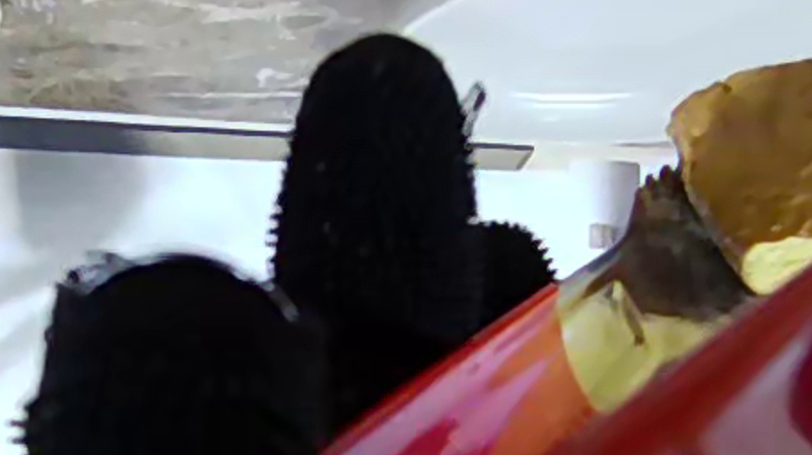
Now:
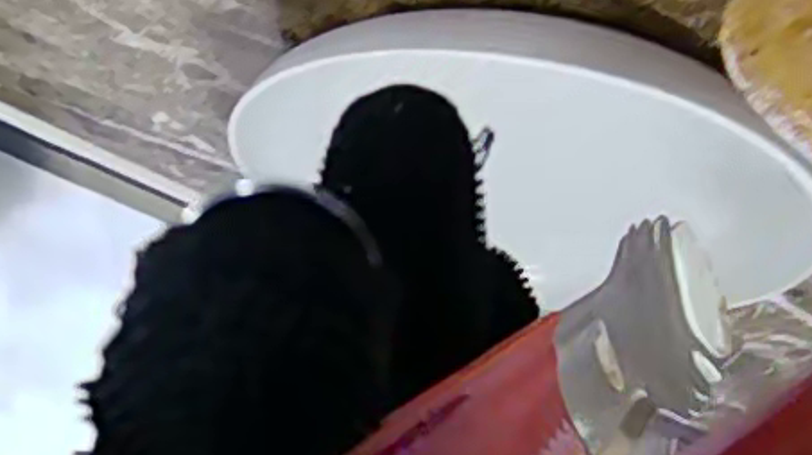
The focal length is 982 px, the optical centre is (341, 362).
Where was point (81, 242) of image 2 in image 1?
[211, 209]
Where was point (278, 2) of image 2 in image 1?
out of view
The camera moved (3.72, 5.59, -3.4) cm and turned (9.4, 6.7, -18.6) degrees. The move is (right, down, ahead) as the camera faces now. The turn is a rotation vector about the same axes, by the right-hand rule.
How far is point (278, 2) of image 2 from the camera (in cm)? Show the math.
Match in image 1: out of view, so can't triangulate
Depth by eye ≈ 38.2 cm
